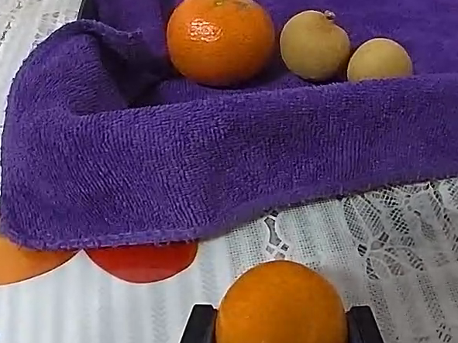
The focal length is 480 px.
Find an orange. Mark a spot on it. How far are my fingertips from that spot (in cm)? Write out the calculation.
Where the fingertips would meet: pixel (280, 324), depth ≈ 13.1 cm
Orange: pixel (280, 337), depth ≈ 9.8 cm
Forward = object depth - fingertip depth = 9.8 - 13.1 = -3.3 cm
Right of the fingertips ≈ 0.0 cm
Down from the fingertips ≈ -0.6 cm
Straight-line distance = √(forward² + right² + down²) = √((-3.3)² + 0.0² + (-0.6)²) = 3.4 cm
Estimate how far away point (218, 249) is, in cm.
14.4
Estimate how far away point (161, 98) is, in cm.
18.2
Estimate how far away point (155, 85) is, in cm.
18.6
